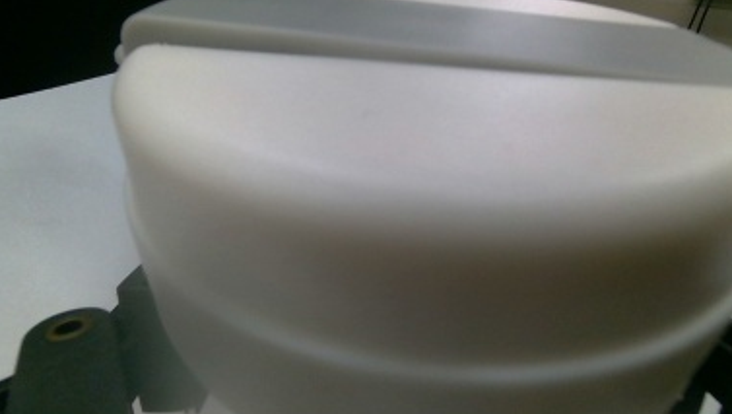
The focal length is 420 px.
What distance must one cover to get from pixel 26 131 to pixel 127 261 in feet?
0.61

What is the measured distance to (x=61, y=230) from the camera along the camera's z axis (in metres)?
0.21

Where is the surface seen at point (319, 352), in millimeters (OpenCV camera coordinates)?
(-7, 21, 62)

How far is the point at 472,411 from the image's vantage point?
6.3 centimetres

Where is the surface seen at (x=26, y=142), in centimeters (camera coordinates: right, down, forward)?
(-23.6, -4.5, 28.7)

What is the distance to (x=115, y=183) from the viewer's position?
9.85 inches

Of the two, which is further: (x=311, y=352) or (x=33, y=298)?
(x=33, y=298)

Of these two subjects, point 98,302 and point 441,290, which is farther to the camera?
point 98,302

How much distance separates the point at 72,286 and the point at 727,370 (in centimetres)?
22.4

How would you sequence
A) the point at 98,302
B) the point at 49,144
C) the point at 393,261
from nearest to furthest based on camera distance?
the point at 393,261, the point at 98,302, the point at 49,144

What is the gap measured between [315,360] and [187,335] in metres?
0.02

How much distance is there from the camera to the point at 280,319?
0.202 feet

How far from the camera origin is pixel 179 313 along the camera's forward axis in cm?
7.0

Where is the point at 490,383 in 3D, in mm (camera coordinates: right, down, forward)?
(18, 26, 61)

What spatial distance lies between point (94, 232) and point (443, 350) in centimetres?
21.8

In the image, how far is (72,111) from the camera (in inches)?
12.91

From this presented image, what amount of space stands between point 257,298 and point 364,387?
0.067 ft

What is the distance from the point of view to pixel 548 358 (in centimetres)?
6.2

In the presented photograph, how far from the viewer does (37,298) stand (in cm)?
18.0

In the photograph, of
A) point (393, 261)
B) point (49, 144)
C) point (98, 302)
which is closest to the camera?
point (393, 261)

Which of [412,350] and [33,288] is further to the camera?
[33,288]

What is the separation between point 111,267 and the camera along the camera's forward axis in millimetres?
196

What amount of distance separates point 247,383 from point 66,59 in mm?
573
